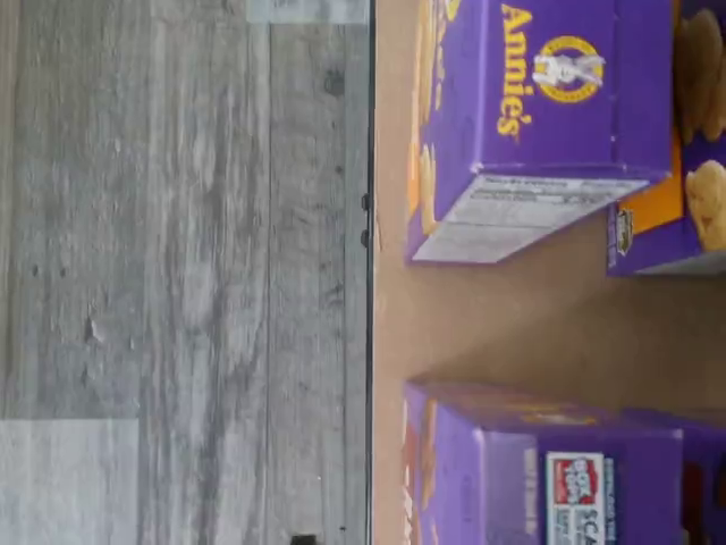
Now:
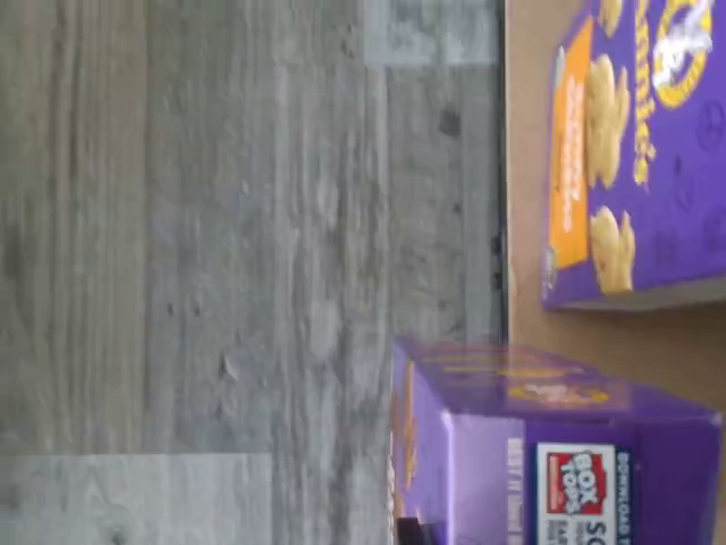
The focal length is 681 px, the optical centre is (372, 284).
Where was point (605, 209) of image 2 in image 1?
[425, 147]
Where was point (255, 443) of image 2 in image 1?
[122, 408]
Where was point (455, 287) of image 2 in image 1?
[335, 250]
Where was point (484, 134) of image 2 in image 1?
[368, 95]
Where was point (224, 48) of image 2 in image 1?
[99, 1]
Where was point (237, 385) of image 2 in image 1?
[104, 349]
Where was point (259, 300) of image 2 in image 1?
[130, 261]
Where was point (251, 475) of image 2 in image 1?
[117, 441]
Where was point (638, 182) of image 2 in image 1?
[437, 107]
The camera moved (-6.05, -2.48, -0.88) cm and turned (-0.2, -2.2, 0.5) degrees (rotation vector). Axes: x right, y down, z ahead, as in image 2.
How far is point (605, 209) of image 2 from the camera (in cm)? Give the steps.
In image 1: (425, 147)
Lens distortion: small
Without the rotation = (425, 147) rotated by (0.2, 2.2, -0.5) degrees = (450, 143)
Disparity in x = 450 - 605 = -155 px
Pixels from centre = 450 - 372 = 78 px
Depth = (focal length * move right - pixels from centre * move ahead) / disparity = (681 * (-6.05) - 78 * (-0.88)) / (-155) = (-4120.05 - (-68.64)) / (-155) = -4051.41 / (-155) = 26.1 cm
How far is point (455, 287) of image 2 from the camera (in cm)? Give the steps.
In image 1: (335, 250)
Lens distortion: small
Without the rotation = (335, 250) rotated by (0.2, 2.2, -0.5) degrees = (361, 248)
Disparity in x = 361 - 455 = -94 px
Pixels from centre = 361 - 372 = -11 px
Depth = (focal length * move right - pixels from centre * move ahead) / disparity = (681 * (-6.05) - (-11) * (-0.88)) / (-94) = (-4120.05 - 9.68) / (-94) = -4129.73 / (-94) = 43.9 cm
